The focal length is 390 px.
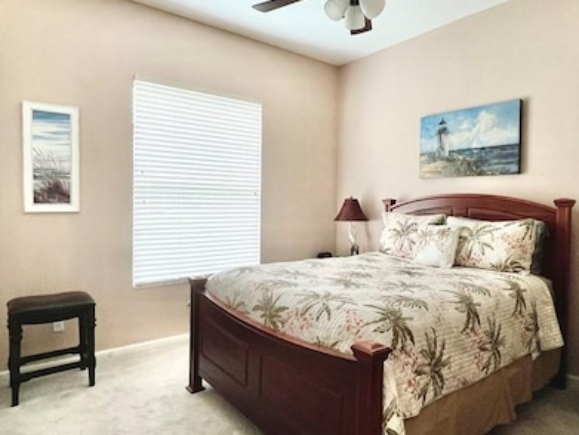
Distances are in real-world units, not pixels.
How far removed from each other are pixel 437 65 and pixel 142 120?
2.81 meters

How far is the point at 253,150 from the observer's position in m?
4.20

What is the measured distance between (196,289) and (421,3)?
294cm

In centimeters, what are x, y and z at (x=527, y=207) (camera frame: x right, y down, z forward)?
(188, -8, 312)

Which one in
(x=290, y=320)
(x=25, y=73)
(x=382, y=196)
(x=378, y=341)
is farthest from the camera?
(x=382, y=196)

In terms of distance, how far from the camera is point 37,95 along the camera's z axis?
9.67ft

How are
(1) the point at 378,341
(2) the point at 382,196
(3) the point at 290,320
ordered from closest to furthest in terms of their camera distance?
(1) the point at 378,341, (3) the point at 290,320, (2) the point at 382,196

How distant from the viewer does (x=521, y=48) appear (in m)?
3.20

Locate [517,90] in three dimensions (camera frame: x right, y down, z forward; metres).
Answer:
(1.88, -1.05, 3.24)

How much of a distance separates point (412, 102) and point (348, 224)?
61.9 inches

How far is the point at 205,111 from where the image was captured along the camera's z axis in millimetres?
3813

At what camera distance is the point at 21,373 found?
2655 millimetres

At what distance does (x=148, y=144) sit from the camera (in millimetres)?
3496

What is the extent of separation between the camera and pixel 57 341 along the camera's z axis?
10.1 ft

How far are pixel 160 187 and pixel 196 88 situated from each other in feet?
3.29

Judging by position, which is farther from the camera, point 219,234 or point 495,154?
point 219,234

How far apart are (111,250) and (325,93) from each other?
301 centimetres

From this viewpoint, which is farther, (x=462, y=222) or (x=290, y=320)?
(x=462, y=222)

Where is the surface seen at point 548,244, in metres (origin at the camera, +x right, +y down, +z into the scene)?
(1.95, 0.20, 2.98)

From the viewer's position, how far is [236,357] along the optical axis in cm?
234

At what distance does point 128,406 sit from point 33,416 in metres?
0.54

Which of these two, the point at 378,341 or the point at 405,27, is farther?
the point at 405,27

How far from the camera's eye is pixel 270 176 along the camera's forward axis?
4.35 meters
